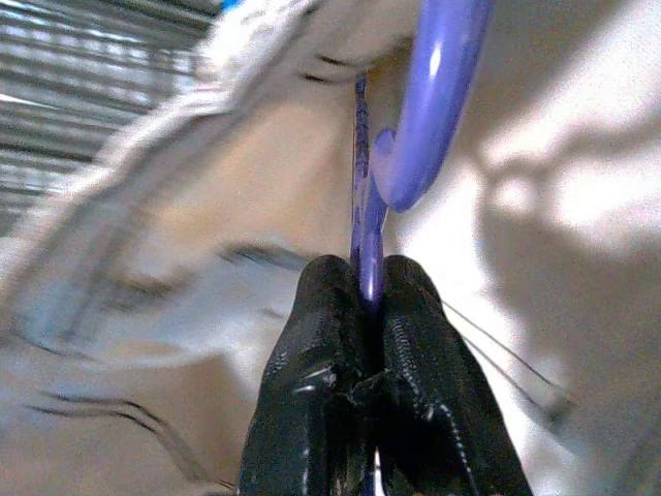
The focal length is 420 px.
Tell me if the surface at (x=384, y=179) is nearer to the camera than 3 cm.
no
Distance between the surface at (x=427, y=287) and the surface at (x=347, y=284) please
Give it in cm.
They're about 1.5 cm apart.
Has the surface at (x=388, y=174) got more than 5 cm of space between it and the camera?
yes
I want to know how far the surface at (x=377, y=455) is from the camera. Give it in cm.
Around 6.7 cm.
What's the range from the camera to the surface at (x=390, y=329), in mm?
Roughly 69 mm from the viewpoint.
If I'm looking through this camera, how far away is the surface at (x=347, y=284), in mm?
I'd say 79 mm.
